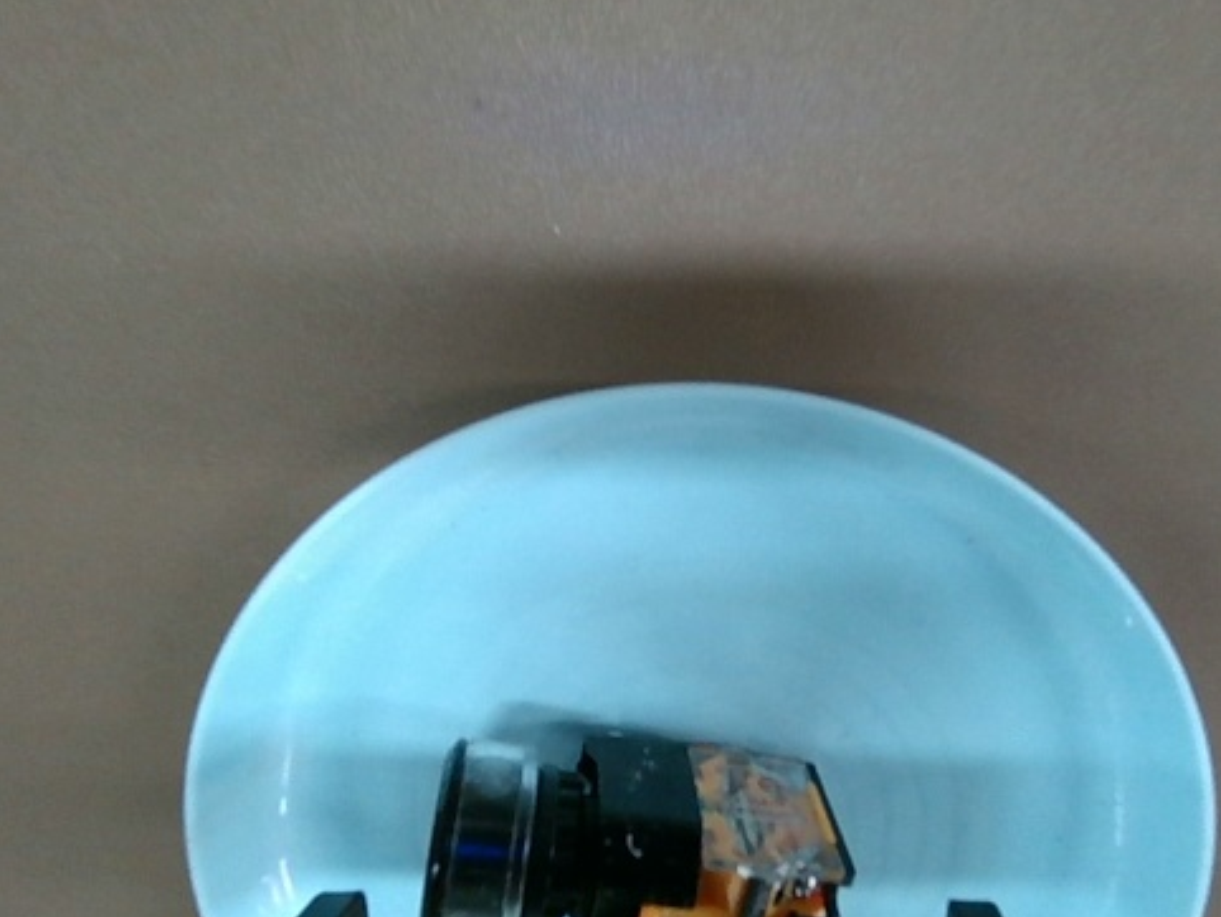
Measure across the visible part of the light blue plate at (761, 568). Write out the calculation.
Actual size ≈ 18.0 cm
Edge pixels: (188, 777), (1209, 777)
Size in pixels = 1209 − 188 = 1021 px
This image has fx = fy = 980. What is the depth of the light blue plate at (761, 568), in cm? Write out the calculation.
Distance = focal length × actual size ÷ size in pixels = 980 × 18.0 ÷ 1021 = 17.3 cm
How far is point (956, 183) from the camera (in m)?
0.154
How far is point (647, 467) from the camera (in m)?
0.166
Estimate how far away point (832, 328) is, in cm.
16.2
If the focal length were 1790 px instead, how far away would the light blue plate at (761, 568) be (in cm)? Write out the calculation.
Distance = focal length × actual size ÷ size in pixels = 1790 × 18.0 ÷ 1021 = 31.6 cm
